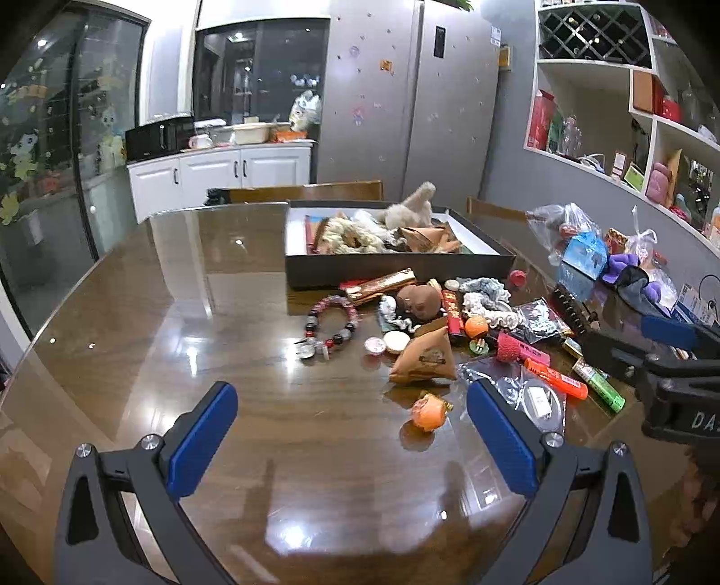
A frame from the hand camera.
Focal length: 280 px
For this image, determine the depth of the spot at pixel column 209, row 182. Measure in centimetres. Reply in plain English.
The estimated depth of the spot at pixel column 209, row 182 from the camera is 151.9cm.
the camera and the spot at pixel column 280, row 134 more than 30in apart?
Yes
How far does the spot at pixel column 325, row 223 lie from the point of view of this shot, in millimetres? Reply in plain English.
The camera is separated from the spot at pixel column 325, row 223 by 319mm.
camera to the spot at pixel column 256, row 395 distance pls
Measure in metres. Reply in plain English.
The z-distance from the camera to the spot at pixel column 256, row 395 is 0.195m.
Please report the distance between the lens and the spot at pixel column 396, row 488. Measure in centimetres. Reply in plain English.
The depth of the spot at pixel column 396, row 488 is 14.6cm.
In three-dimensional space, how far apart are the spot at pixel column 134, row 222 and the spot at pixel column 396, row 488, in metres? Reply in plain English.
The distance of the spot at pixel column 134, row 222 from the spot at pixel column 396, row 488 is about 2.416m.
